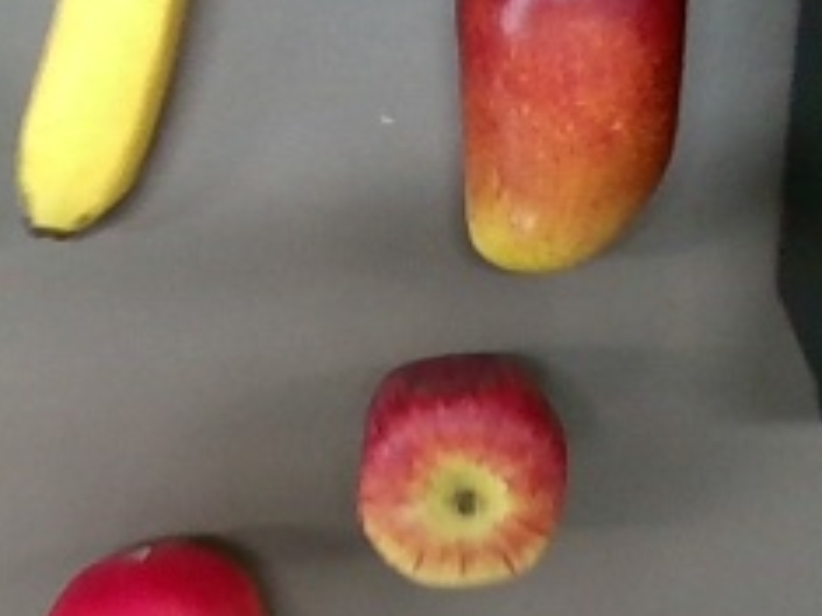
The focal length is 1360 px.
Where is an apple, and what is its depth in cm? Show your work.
Position in the image: (459, 484)
Opposite edges: (362, 470), (564, 470)
Apparent span = 564 − 362 = 202 px
Real span ≈ 6.0 cm
Distance = focal length × real span / apparent span = 1360 × 6.0 / 202 = 40.4 cm
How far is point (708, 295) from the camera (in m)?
0.437
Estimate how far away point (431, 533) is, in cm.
40.4
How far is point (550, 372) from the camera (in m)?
0.448
